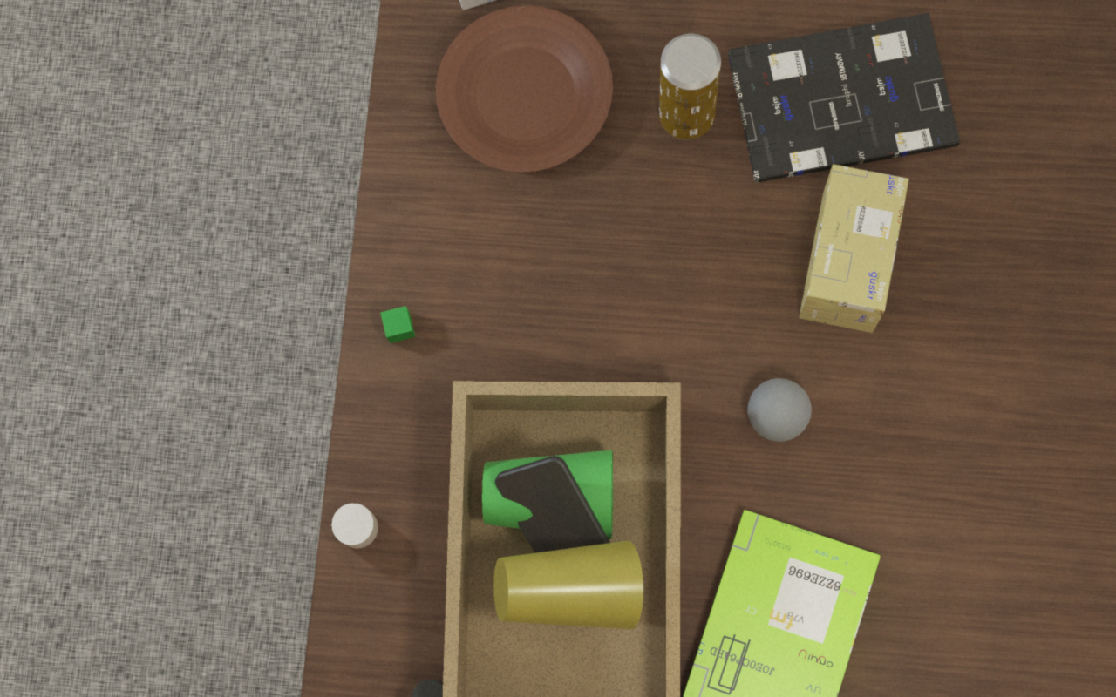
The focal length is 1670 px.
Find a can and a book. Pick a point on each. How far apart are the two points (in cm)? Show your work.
Can: at (689, 85), depth ≈ 146.6 cm
Book: at (842, 98), depth ≈ 158.4 cm
Gap in the image plane ≈ 15.5 cm
Depth gap = 158.4 − 146.6 = 11.8 cm
Straight-line distance = √(gap in the image plane² + depth gap²) = √(15.5² + 11.8²) = 19.5 cm
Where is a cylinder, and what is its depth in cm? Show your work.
Location: (355, 525)
Edges: (338, 509), (370, 542)
Size in pixels = √((370 − 338)² + (542 − 509)²) = 46 px
True size ≈ 4.2 cm
Depth = focal length × true size / size in pixels = 1670 × 4.2 / 46 = 152.5 cm
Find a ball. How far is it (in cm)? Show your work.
Location: (779, 409)
Edges: (757, 387), (801, 431)
Size in pixels = √((801 − 757)² + (431 − 387)²) = 62 px
True size ≈ 5.5 cm
Depth = focal length × true size / size in pixels = 1670 × 5.5 / 62 = 148.1 cm
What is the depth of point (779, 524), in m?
1.48
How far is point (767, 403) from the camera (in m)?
1.48
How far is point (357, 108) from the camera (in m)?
2.53
